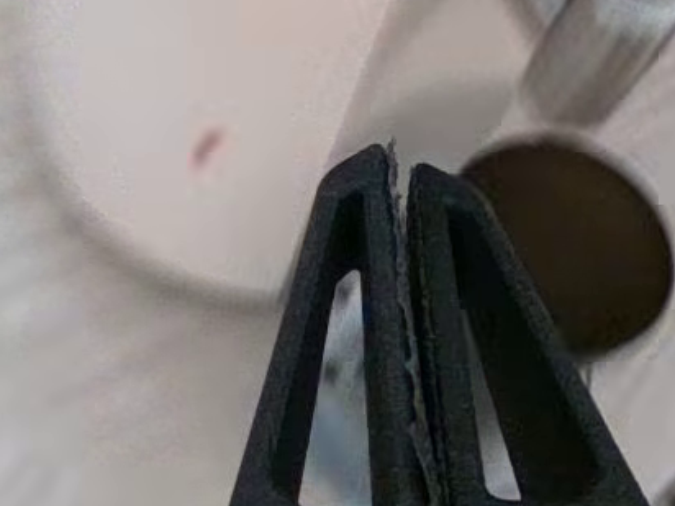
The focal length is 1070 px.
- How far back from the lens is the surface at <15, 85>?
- 496 mm.
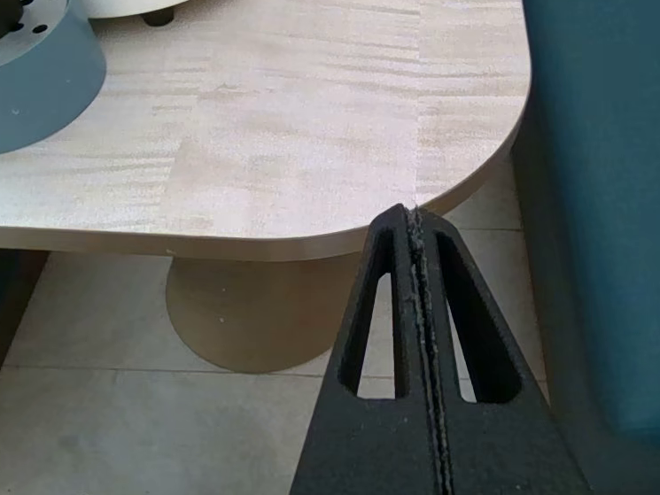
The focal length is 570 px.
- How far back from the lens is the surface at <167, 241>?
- 289 mm.
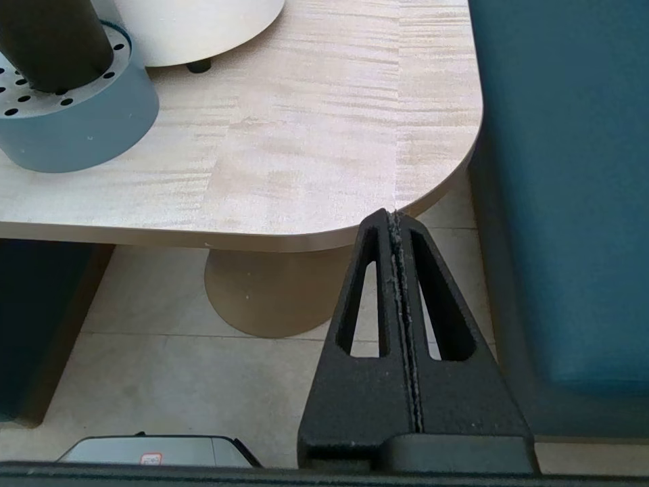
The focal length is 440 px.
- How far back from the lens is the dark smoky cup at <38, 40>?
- 276 mm.
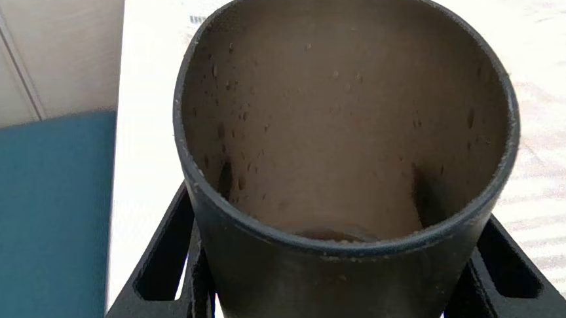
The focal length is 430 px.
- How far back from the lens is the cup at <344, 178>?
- 154 mm.
